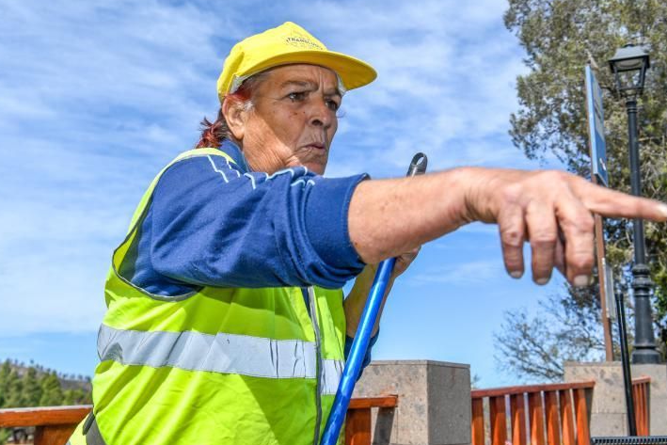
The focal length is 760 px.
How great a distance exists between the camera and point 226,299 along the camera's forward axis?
174 centimetres

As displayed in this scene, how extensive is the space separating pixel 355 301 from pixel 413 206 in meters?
1.36

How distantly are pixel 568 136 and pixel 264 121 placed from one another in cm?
2181

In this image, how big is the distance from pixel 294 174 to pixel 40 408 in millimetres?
1748

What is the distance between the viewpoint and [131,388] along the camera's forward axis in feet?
5.73

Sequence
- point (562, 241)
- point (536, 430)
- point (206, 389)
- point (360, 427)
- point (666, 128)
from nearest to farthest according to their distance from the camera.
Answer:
point (562, 241) → point (206, 389) → point (360, 427) → point (536, 430) → point (666, 128)

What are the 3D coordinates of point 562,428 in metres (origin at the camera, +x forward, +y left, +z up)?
(8.30, -2.50, -2.26)

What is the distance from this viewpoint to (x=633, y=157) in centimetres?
1380

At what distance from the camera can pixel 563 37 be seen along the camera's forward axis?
2337 centimetres

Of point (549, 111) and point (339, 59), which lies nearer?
point (339, 59)

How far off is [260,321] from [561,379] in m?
21.8

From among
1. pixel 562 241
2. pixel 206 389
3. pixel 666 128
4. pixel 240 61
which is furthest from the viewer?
pixel 666 128

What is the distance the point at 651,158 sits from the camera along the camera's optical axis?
20.7 m

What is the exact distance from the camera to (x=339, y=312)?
2.41 m

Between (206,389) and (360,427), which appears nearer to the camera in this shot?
(206,389)

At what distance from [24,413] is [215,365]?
3.91 feet

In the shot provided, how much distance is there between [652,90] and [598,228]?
1511 centimetres

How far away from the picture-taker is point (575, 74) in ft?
70.5

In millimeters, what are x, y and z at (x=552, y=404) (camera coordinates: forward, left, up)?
(6935, -2006, -1662)

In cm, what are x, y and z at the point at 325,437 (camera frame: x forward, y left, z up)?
(199, 2, -56)

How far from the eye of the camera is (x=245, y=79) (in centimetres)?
241

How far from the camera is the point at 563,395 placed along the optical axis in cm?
766

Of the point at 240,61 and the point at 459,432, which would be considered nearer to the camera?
the point at 240,61
